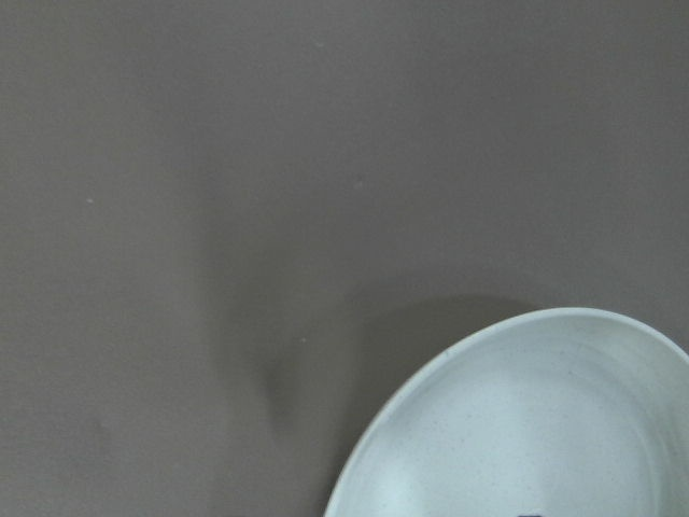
Looking at this photo, what's the depth of the point at 357,394? [millimeters] Roughly is fine. Number only.

191

Give the depth of the point at 650,301 relative to the camera. [millimeters] Roughly is fine. Number only.

236

Compare the point at 675,87 with the point at 154,282: which one is closer to the camera?

point at 154,282

400 millimetres: is the point at 262,173 farther than that from the camera? Return a boolean.

False

